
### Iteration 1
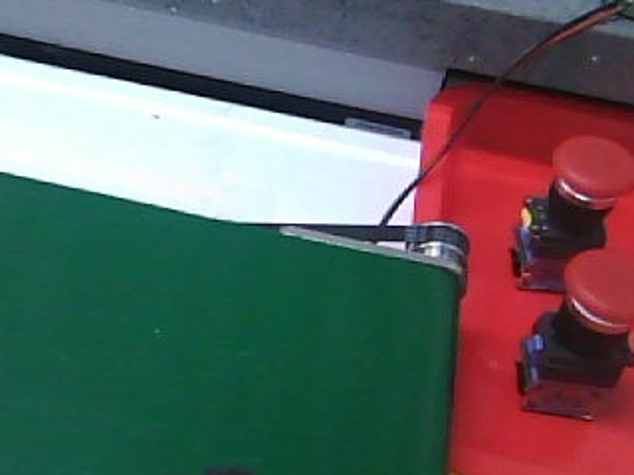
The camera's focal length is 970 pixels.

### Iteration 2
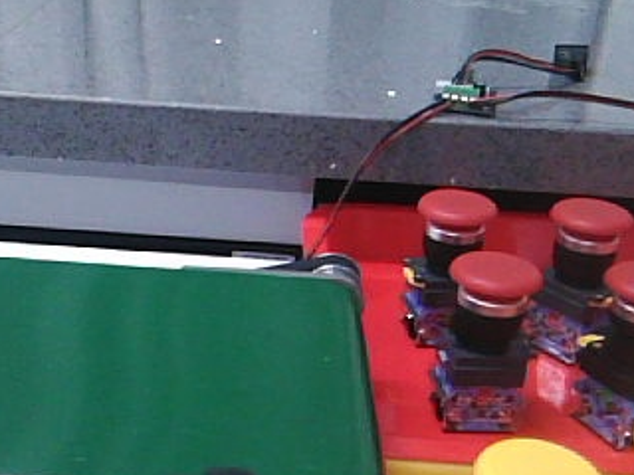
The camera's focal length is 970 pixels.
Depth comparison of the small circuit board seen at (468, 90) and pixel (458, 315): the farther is the small circuit board seen at (468, 90).
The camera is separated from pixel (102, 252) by 59 centimetres.
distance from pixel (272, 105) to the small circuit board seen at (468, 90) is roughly 11 centimetres
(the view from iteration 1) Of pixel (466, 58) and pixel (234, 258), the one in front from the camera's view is pixel (234, 258).
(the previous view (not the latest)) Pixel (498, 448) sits 43 centimetres from the camera.
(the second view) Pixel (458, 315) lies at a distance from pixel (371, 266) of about 16 centimetres.
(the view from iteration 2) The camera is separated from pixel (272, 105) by 56 centimetres.
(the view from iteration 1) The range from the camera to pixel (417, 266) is 40 centimetres.
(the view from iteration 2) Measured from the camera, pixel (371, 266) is 59 centimetres away.
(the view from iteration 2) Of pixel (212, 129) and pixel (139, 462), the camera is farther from pixel (212, 129).
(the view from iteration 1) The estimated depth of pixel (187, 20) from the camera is 54 centimetres.
